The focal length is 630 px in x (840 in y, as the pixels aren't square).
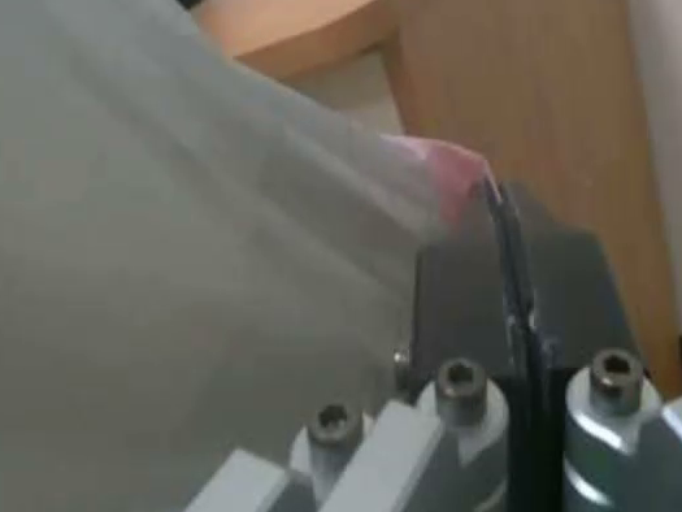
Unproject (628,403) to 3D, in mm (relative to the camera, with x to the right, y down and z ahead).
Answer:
(41, 16, 85)

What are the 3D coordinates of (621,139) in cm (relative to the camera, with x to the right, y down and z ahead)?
(22.6, -7.0, 47.8)

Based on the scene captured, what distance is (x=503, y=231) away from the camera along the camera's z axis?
126 millimetres

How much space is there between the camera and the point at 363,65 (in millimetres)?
269

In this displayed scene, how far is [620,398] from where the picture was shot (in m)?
0.085

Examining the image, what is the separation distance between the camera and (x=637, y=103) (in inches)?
20.17

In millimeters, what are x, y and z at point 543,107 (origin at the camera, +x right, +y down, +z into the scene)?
(124, -68, 370)

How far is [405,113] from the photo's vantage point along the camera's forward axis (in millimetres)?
271

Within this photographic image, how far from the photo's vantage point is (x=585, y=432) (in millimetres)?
86

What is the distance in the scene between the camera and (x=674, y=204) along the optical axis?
1.808ft

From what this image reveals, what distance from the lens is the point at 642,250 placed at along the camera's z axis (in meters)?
0.515

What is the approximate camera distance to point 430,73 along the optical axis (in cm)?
27.5
